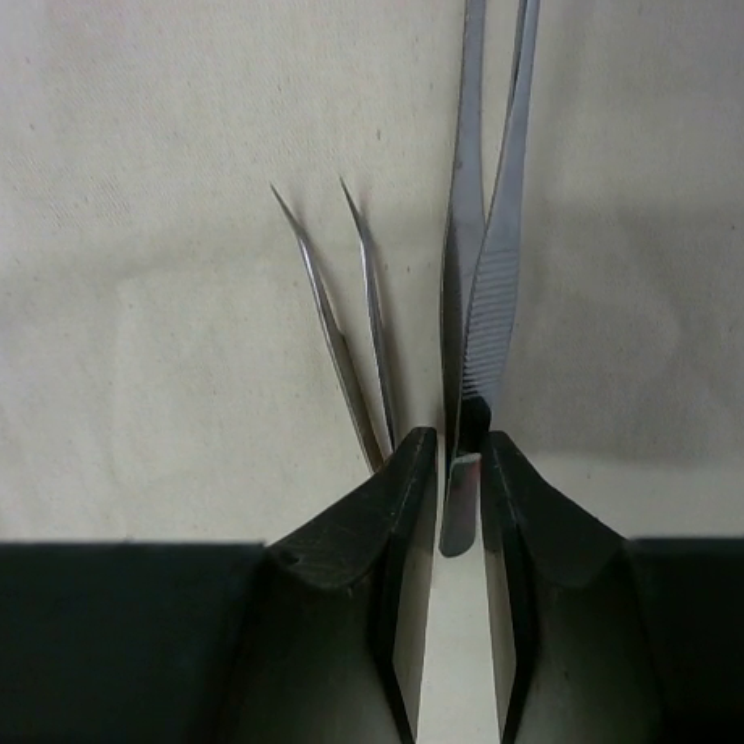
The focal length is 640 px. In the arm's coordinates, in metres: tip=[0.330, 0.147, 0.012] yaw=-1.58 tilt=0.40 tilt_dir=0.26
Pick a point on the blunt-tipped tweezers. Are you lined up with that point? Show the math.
Blunt-tipped tweezers: at (482, 246)
Spot straight below the gripper: (447, 432)
Gap right in the image ≈ 0.007 m
Gap up in the image ≈ 0.044 m
Image right, in the arm's axes = (cos(yaw), sin(yaw)) = (cos(-1.58), sin(-1.58)) = (-0.009, -1.000)
Image up, in the arm's axes = (-sin(yaw), cos(yaw)) = (1.000, -0.009)
Move = gap right · image right + gap up · image up = 0.007 · (-0.009, -1.000) + 0.044 · (1.000, -0.009) = (0.044, -0.007) m
Goal = tip + move = (0.330, 0.147) + (0.044, -0.007) = (0.374, 0.140) m
Distance to move = √(0.044² + (-0.007)²) = 0.045 m
Lined up (within 0.02 m)? 0.045 ≥ 0.02, so no
